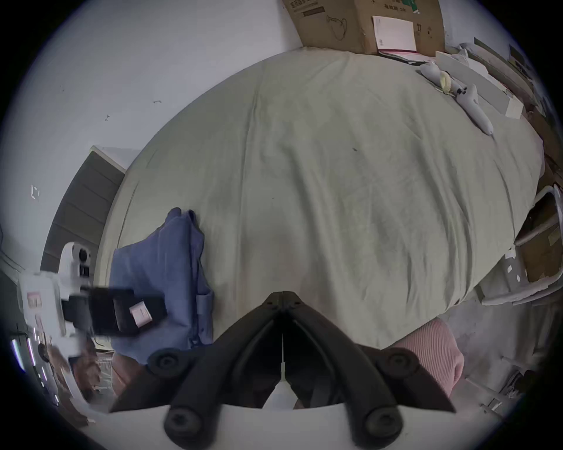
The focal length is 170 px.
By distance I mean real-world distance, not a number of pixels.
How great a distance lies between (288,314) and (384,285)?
0.255ft

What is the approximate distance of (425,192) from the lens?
114 mm

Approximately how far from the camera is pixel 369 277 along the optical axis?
0.362 feet

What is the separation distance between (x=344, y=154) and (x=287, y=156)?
6.6cm

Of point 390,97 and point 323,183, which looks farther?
point 390,97

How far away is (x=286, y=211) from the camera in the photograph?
159 mm

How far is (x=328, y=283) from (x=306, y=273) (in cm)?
2.0

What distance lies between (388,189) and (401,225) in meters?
0.036

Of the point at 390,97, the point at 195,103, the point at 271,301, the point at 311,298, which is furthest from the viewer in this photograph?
the point at 195,103

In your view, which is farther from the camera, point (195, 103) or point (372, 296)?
point (195, 103)

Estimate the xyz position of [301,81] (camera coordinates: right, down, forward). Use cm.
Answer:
(4.5, -32.6, 28.3)

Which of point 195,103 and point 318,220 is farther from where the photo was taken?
point 195,103

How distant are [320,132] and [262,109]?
159 mm

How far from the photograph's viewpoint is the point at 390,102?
0.561ft

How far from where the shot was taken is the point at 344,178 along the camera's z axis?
150 mm

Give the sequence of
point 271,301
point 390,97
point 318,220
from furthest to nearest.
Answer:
1. point 390,97
2. point 318,220
3. point 271,301

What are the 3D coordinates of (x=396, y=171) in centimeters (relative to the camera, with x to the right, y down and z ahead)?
(11.1, -5.2, 13.2)

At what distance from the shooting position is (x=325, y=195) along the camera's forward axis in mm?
150

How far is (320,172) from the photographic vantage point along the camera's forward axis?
0.162m

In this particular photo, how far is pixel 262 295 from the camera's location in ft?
0.442

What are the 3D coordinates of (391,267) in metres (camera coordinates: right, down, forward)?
(0.083, 0.032, 0.106)

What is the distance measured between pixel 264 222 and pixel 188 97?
1.074m

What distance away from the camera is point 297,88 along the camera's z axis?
269 mm
